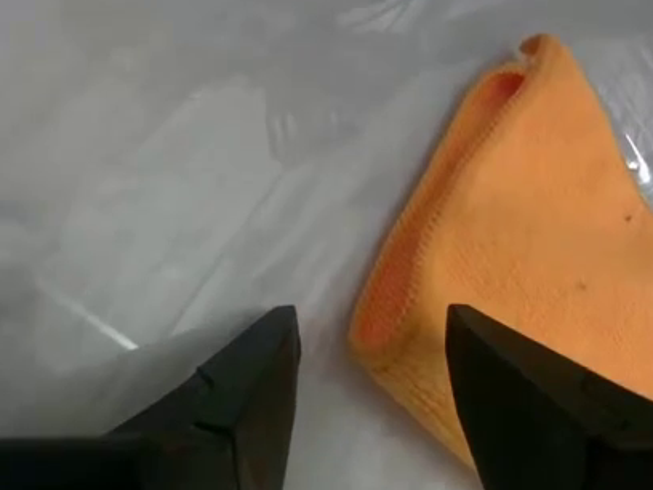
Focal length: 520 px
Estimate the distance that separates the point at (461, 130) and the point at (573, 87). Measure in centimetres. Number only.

6.2

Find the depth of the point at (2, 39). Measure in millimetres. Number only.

85

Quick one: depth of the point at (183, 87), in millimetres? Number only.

105

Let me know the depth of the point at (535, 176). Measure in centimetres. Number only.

16.7

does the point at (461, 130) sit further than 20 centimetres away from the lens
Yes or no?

No

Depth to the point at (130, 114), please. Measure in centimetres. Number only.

9.7

